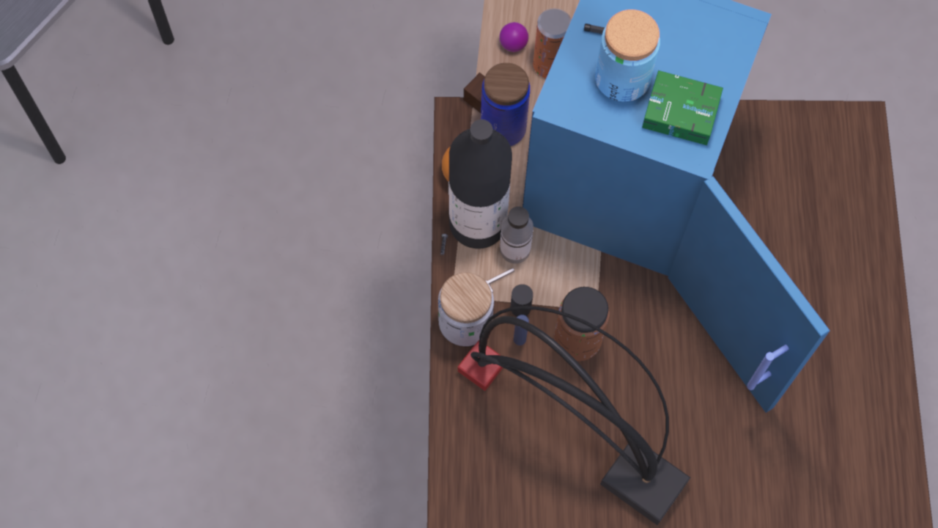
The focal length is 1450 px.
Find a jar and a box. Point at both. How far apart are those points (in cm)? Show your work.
Jar: at (464, 308), depth ≈ 205.2 cm
Box: at (682, 108), depth ≈ 187.5 cm
Difference in the image plane ≈ 38.6 cm
Depth difference = 205.2 − 187.5 = 17.7 cm
Distance = √(difference in the image plane² + depth difference²) = √(38.6² + 17.7²) = 42.5 cm
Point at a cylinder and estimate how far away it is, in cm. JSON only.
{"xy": [520, 332], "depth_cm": 209.6}
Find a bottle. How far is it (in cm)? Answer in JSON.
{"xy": [516, 235], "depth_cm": 210.8}
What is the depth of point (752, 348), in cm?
202.6
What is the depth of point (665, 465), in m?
2.05
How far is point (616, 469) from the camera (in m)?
2.05
